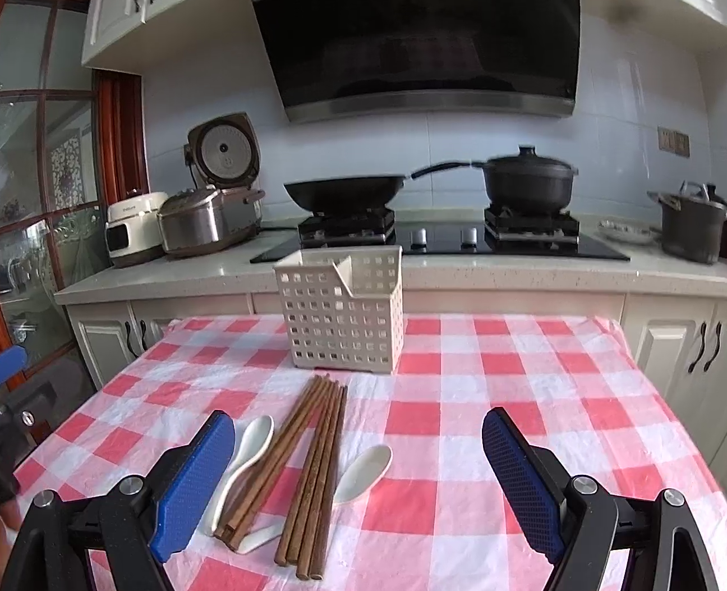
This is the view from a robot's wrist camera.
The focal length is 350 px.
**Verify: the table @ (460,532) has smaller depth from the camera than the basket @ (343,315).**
Yes.

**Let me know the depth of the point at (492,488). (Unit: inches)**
Approx. 9.7 in.

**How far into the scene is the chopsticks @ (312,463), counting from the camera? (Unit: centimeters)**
Approx. 28.7 cm.

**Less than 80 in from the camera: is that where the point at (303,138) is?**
Yes.

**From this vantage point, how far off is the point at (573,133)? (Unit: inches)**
Approx. 36.6 in.

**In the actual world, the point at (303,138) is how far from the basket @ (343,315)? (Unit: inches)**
Approx. 36.0 in.

